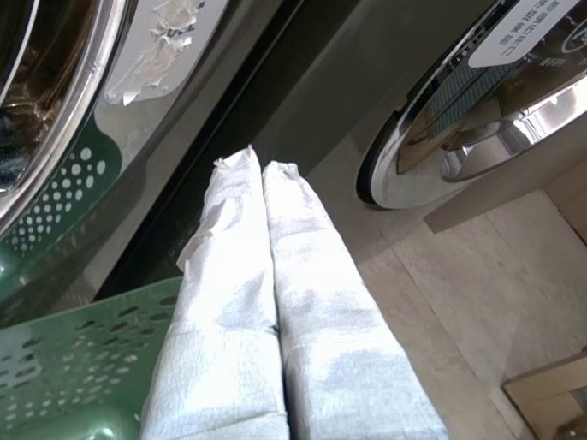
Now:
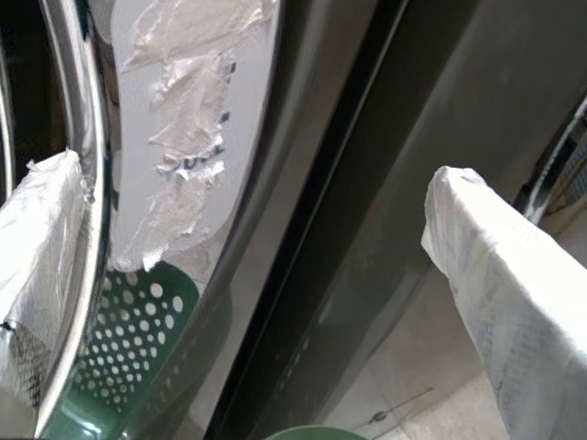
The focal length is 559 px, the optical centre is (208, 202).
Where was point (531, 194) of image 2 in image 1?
[399, 121]
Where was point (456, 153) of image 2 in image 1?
[353, 72]
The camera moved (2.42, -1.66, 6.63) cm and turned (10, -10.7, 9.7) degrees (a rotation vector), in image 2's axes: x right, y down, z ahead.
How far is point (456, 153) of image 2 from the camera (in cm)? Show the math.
Match in image 1: (353, 72)
Lens distortion: small
Corrected for the turn = (353, 72) rotated by (-10, 10.7, -9.7) degrees = (448, 134)
Shift in y = 134 - 153 = -19 px
Pixels from centre = 134 - 202 = -68 px
Depth = (focal length * move down - pixels from centre * move ahead) / shift = (559 * (-1.66) - (-68) * 6.63) / (-19) = (-927.94 - (-450.84)) / (-19) = -477.1 / (-19) = 25.1 cm
